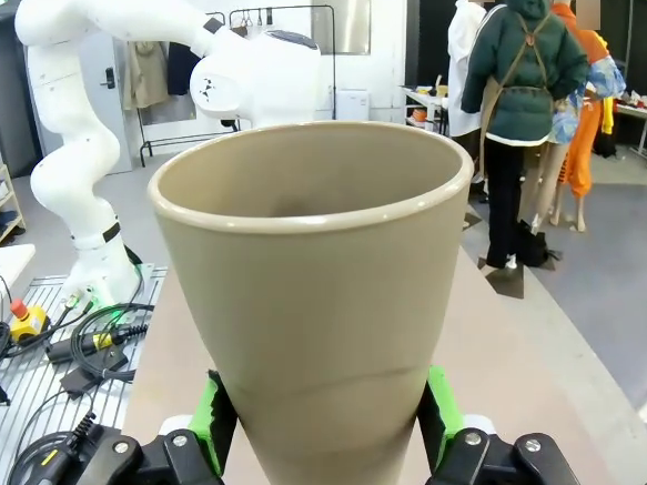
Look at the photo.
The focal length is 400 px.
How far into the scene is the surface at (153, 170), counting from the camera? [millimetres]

around 3625 millimetres

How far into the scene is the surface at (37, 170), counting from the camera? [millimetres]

around 619 millimetres

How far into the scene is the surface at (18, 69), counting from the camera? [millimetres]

around 3619 millimetres

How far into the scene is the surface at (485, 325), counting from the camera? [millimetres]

around 589 millimetres

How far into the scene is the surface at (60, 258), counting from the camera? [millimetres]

around 2408 millimetres

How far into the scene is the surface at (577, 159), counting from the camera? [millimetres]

around 2291 millimetres

